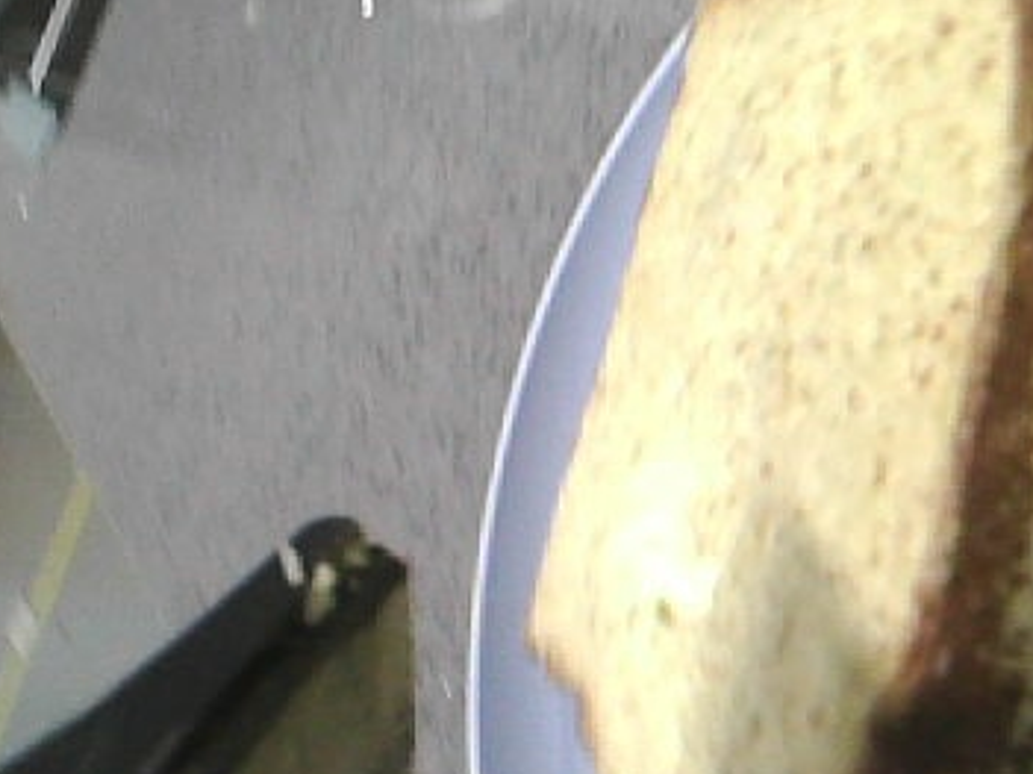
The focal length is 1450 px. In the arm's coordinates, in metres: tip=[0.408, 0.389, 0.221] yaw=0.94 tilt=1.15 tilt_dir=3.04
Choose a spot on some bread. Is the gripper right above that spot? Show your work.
Bread: pixel (849, 551)
Spot straight below the gripper: (808, 624)
Error right in the picture ≈ 0.006 m
Error up in the picture ≈ 0.003 m
Picture right, in the arm's axes = (cos(yaw), sin(yaw)) = (cos(0.94), sin(0.94)) = (0.590, 0.808)
Picture up, in the arm's axes = (-sin(yaw), cos(yaw)) = (-0.808, 0.590)
Move = error right * picture right + error up * picture up = 0.006 * (0.590, 0.808) + 0.003 * (-0.808, 0.590) = (0.001, 0.007) m
Goal = tip + move = (0.408, 0.389) + (0.001, 0.007) = (0.409, 0.396) m
Distance to move = sqrt(0.001^2 + 0.007^2) = 0.007 m
Lined up (within 0.02 m)? 0.007 < 0.02, so yes
